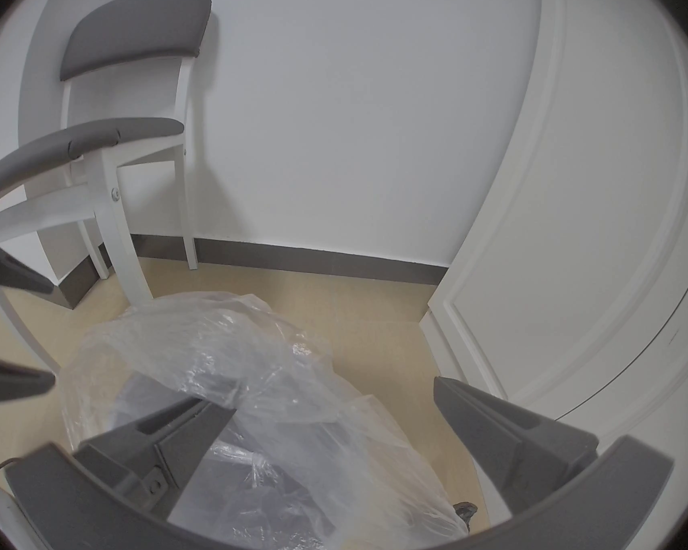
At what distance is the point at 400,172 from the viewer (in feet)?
1.796

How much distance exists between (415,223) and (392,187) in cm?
15.1

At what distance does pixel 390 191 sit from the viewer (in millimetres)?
582

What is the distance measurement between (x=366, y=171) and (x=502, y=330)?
496mm

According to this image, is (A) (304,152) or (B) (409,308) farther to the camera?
(B) (409,308)

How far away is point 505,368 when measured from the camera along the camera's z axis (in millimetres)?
310

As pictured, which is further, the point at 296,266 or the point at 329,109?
the point at 296,266

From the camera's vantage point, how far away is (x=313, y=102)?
0.409 metres

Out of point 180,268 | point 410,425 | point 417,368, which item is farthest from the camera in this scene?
point 180,268

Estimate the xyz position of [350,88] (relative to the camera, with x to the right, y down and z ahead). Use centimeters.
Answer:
(1.9, -44.6, 39.8)

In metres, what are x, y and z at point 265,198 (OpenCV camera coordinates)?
(-0.218, -0.216, 0.540)

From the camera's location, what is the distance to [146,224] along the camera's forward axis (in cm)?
48.8

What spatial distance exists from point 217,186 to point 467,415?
2.152 feet

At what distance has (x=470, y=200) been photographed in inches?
24.67

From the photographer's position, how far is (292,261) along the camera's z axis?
2.208 feet

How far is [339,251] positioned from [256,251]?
0.267 meters

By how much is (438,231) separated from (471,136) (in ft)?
1.072

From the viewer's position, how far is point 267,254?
0.642 meters

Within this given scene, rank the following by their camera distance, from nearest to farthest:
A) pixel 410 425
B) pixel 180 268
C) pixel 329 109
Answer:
pixel 410 425, pixel 329 109, pixel 180 268

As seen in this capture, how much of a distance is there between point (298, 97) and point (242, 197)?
30.0cm

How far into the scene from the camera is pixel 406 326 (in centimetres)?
61.5

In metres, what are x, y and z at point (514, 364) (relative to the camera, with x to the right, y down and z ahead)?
(0.306, 0.157, 0.294)
